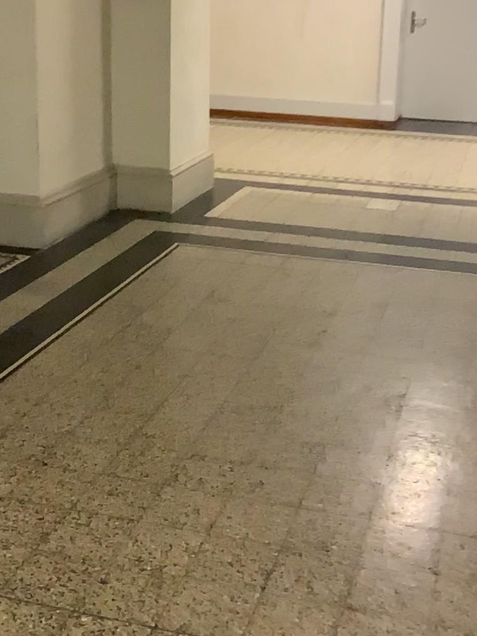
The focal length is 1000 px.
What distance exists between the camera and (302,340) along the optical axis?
13.3 ft

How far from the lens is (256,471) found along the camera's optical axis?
3062 millimetres

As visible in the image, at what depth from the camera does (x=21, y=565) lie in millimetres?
2578

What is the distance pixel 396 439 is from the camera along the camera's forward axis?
3275 mm

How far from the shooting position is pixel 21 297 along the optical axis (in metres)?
4.43

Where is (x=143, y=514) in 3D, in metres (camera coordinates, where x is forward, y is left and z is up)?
(2.82, 0.26, -0.53)

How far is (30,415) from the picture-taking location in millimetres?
3377

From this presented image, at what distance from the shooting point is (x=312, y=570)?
8.51ft

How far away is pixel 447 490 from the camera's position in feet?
9.76

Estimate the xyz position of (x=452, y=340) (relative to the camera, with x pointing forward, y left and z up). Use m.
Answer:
(4.08, -0.87, -0.09)

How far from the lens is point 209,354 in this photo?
3.90 meters

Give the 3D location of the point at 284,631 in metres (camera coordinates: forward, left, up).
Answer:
(2.37, -0.11, -0.71)
